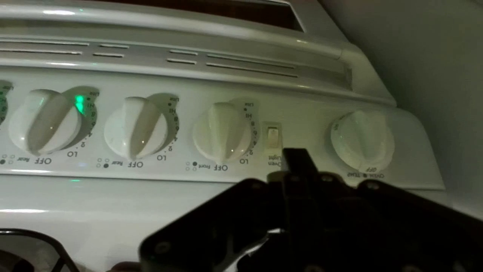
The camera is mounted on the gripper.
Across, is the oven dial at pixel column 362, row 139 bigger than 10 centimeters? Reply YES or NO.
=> NO
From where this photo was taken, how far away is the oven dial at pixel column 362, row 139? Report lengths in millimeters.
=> 243 millimeters
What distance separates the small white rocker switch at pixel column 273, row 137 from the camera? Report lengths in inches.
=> 10.0 inches
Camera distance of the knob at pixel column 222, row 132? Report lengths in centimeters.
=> 22.3 centimeters
